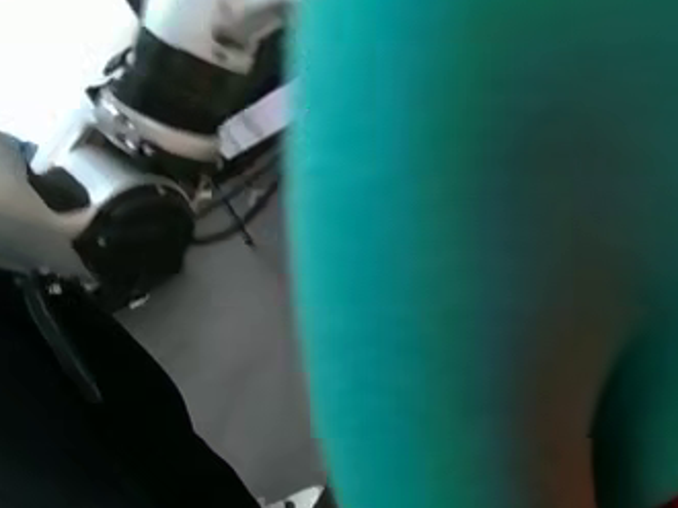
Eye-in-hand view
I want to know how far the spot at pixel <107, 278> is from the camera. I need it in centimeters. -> 38 cm
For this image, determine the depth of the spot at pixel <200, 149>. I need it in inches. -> 15 in
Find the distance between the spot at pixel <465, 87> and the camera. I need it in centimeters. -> 5 cm
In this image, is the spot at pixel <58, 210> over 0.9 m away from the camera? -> No
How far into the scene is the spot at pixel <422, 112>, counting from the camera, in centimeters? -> 5 cm
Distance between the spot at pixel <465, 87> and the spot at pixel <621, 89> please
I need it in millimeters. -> 11 mm
